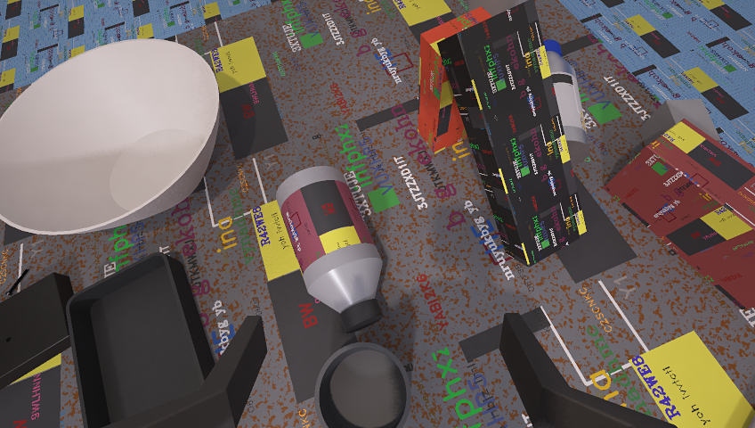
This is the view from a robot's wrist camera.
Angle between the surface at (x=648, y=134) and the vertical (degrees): 0
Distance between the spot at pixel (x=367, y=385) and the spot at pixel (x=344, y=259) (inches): 3.8
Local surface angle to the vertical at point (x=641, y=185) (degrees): 0
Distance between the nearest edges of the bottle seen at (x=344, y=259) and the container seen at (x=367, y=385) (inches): 0.4
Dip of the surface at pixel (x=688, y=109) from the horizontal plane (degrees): 0
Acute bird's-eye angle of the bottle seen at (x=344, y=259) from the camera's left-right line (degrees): 67
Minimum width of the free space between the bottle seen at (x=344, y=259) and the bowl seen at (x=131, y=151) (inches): 2.6
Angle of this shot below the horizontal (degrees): 65
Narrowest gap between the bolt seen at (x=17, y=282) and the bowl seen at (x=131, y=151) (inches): 3.0
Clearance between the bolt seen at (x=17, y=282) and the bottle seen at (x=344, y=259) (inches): 10.0
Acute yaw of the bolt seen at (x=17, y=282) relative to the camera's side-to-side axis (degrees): 69
